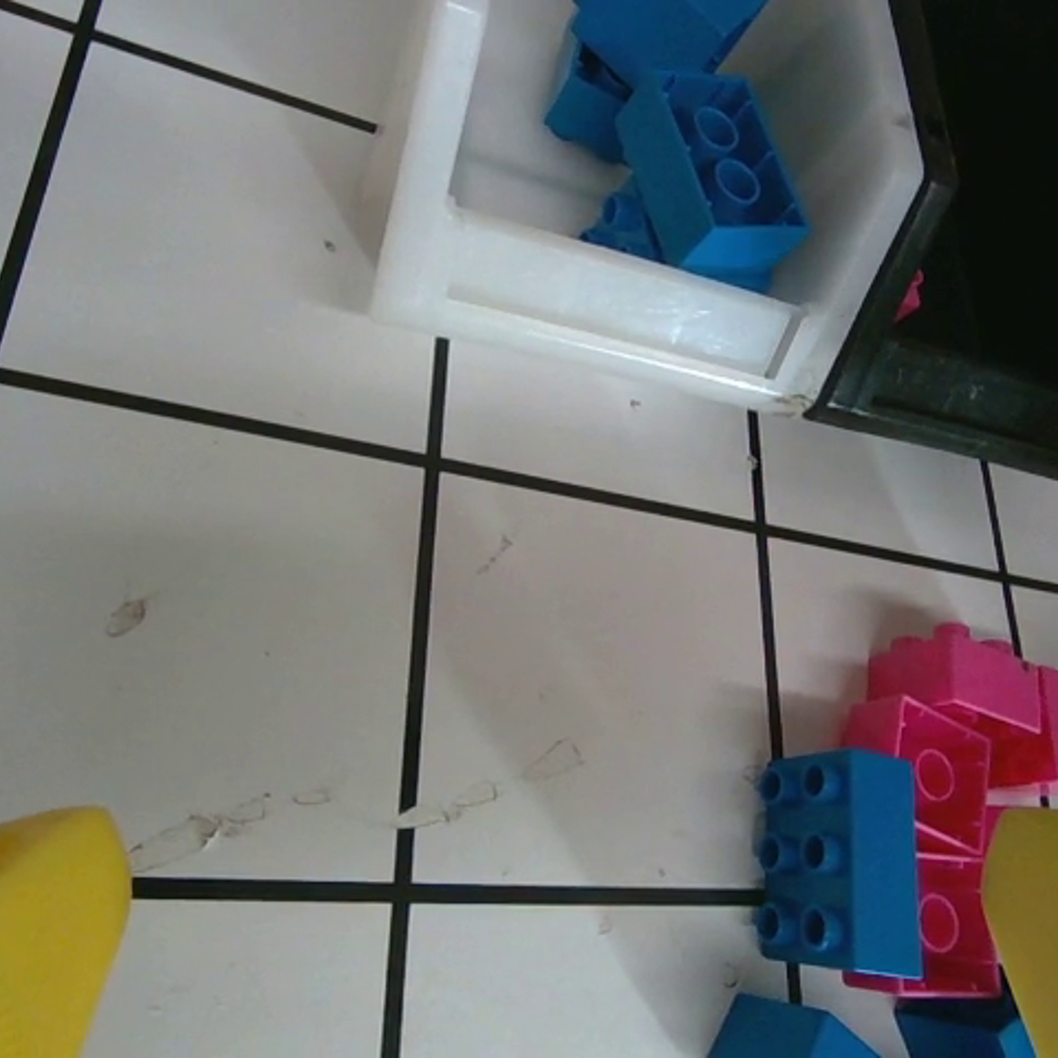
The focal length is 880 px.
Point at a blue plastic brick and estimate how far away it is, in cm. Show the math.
Position in the image: (836, 849)
Edge pixels: (838, 752), (838, 966)
Size in pixels = 966 - 752 = 214 px
Physical size ≈ 4.6 cm
Distance from the camera = focal length * physical size / size in pixels = 880 * 4.6 / 214 = 18.9 cm
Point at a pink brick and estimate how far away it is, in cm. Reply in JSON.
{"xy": [948, 671], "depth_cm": 22.6}
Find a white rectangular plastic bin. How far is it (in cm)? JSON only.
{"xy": [560, 292], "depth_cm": 20.4}
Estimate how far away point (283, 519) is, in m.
0.199
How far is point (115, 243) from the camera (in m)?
0.204
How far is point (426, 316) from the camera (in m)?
0.196
